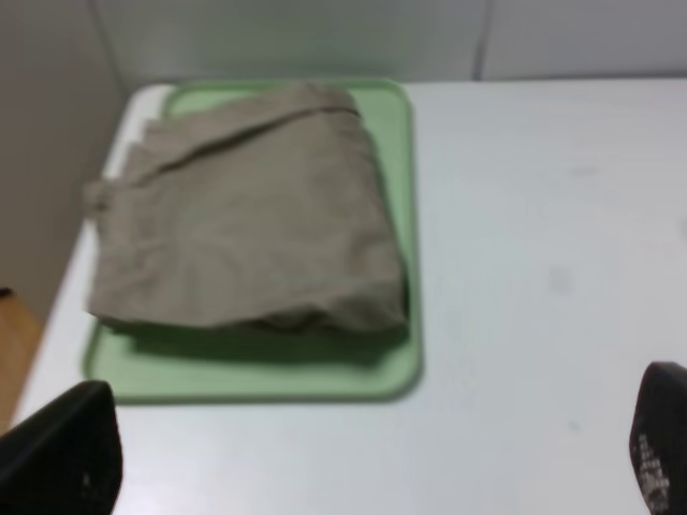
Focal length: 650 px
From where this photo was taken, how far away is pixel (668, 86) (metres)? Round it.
0.71 m
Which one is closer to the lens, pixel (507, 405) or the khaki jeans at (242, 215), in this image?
Pixel (507, 405)
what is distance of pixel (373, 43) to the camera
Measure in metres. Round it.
0.69 m
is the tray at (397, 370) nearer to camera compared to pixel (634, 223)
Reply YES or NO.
YES
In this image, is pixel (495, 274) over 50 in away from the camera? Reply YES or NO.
NO
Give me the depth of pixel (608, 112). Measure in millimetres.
687 mm
